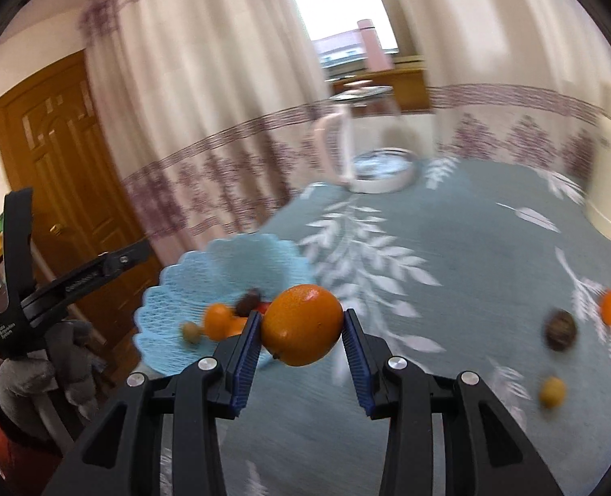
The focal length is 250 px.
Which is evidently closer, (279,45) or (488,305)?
(488,305)

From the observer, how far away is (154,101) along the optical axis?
34.39 inches

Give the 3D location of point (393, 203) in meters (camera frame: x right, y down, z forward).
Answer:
(0.148, -0.075, 0.394)

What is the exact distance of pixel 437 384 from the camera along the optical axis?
6.8 centimetres

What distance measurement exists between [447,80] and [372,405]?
57.5 cm

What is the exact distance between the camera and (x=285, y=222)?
0.435m

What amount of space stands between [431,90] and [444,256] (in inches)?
15.23

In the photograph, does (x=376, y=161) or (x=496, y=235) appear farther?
(x=376, y=161)

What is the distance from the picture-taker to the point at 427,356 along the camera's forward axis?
186mm

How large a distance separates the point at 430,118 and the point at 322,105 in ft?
0.949

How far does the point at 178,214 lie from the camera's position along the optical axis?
134.8cm

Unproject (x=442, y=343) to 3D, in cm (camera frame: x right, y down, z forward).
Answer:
(12.6, 8.7, 19.0)

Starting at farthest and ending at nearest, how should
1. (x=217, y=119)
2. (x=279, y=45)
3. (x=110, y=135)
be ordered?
(x=110, y=135) > (x=217, y=119) > (x=279, y=45)

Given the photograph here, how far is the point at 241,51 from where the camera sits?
0.547 m

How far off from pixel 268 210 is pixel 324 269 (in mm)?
672

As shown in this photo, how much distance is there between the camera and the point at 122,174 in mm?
1166

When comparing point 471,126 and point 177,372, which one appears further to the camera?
point 471,126

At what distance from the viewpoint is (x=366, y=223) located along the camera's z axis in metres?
0.371

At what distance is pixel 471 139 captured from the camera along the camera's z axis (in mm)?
440

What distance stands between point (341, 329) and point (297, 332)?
2.3 cm

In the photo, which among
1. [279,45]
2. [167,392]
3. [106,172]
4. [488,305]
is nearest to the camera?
[167,392]

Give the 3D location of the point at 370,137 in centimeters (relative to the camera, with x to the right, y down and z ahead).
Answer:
(17.9, -30.3, 61.9)

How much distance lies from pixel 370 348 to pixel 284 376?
0.523 ft
